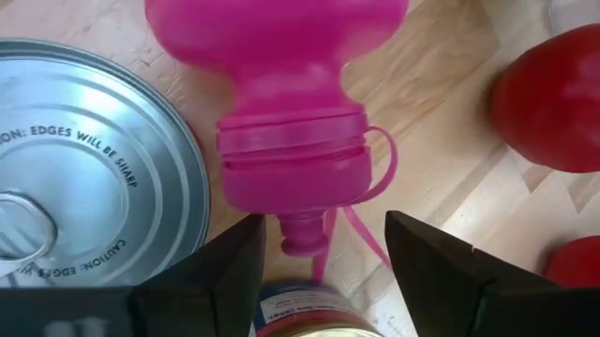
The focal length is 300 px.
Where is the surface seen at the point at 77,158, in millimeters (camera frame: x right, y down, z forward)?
(-63, -4, 85)

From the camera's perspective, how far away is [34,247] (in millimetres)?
84

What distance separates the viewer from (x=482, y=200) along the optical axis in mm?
173

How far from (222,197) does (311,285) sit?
0.192ft

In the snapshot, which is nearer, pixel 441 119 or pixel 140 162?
pixel 140 162

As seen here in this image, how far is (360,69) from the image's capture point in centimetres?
14.0

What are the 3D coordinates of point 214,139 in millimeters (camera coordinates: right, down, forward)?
(-36, -13, 124)

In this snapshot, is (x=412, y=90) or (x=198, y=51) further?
(x=412, y=90)

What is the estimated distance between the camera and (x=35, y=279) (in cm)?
8.5

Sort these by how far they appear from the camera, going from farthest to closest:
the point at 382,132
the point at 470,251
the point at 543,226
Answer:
1. the point at 543,226
2. the point at 382,132
3. the point at 470,251

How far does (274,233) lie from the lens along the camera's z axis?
0.139 meters

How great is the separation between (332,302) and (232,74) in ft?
0.321

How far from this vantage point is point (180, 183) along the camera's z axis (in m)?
0.094

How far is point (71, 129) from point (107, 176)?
0.016m

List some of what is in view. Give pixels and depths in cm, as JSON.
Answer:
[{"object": "tin", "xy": [85, 168], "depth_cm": 8.6}]

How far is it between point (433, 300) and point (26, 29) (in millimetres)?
151

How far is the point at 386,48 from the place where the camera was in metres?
0.143

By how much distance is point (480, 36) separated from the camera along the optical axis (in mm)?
156
